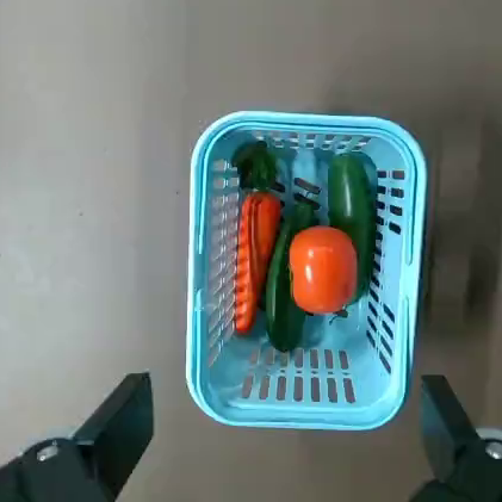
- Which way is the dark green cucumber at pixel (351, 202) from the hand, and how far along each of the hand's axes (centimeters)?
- 4.6 cm right, 3.1 cm up and 35.4 cm forward from the fingertips.
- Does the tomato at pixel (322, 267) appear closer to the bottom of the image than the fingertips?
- No.
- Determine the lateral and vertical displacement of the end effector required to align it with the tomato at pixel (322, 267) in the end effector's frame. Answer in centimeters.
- To line the gripper up with the tomato at pixel (322, 267) in its own frame, it should move 1.5 cm right and 2.7 cm down.
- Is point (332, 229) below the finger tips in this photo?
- No.
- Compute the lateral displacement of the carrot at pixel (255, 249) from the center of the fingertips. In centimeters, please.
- 5.8 cm left to line up with the carrot at pixel (255, 249).
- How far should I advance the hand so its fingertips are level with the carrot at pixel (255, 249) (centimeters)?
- 35.2 cm ahead.
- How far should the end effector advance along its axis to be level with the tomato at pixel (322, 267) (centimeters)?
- It's 28.9 cm.
